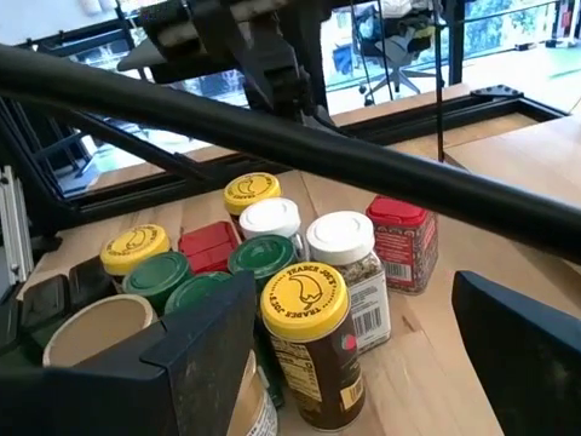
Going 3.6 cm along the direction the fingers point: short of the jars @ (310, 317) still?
Yes.

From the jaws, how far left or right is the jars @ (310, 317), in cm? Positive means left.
1.5

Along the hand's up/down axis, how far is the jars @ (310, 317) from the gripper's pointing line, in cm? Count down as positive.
6.2

